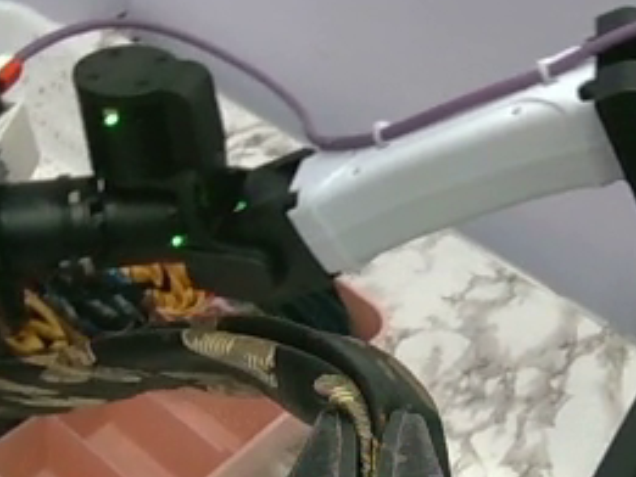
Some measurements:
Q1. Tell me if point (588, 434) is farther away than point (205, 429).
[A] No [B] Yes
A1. B

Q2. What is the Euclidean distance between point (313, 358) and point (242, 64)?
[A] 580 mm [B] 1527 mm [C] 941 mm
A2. C

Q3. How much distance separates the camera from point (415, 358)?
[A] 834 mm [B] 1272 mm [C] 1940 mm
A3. A

